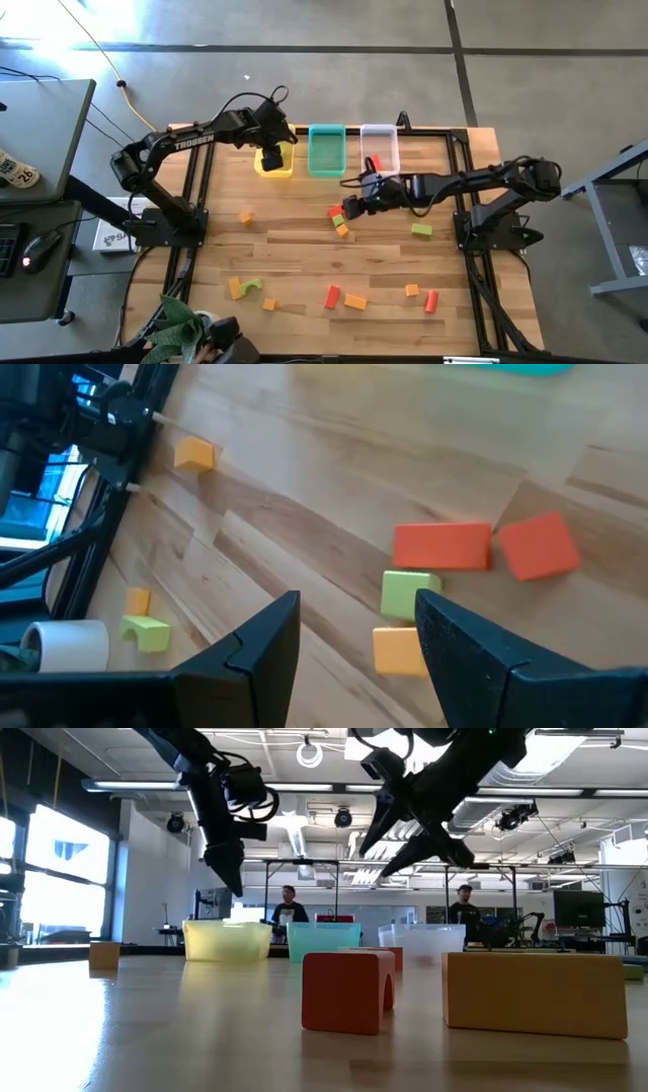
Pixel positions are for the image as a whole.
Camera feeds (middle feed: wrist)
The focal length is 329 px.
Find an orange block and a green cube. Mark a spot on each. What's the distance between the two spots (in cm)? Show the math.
Orange block: pixel (195, 455), depth ~ 37.0 cm
Green cube: pixel (407, 591), depth ~ 20.7 cm
Difference in the image plane ~ 24.1 cm
Depth difference = 37.0 - 20.7 = 16.3 cm
Total distance = sqrt(difference in the image plane**2 + depth difference**2) = sqrt(24.1**2 + 16.3**2) = 29.1 cm
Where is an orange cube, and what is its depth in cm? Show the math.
Pixel: (396, 650)
Edge pixels: (400, 627), (400, 674)
Apparent size = 674 - 627 = 47 px
Actual size ~ 3.0 cm
Depth = focal length * actual size / apparent size = 329 * 3.0 / 47 = 21.0 cm
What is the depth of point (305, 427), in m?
0.316
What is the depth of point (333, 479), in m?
0.288
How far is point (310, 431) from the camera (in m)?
0.312
